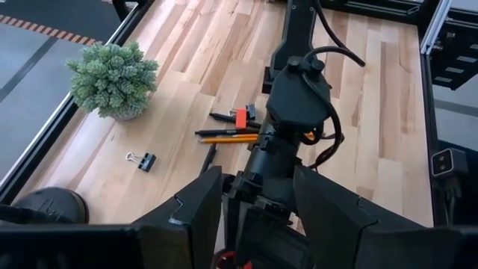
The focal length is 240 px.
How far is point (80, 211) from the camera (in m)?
0.40
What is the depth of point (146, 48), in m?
0.60
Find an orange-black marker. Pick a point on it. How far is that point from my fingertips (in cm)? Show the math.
Where the fingertips would meet: pixel (262, 178), depth ≈ 11.0 cm
Orange-black marker: pixel (242, 118), depth ≈ 48.9 cm
Forward = object depth - fingertip depth = 48.9 - 11.0 = 37.9 cm
Right of the fingertips ≈ -0.6 cm
Down from the fingertips ≈ -5.5 cm
Total distance = √(forward² + right² + down²) = √(37.9² + (-0.6)² + (-5.5)²) = 38.3 cm
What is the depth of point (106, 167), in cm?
45.5
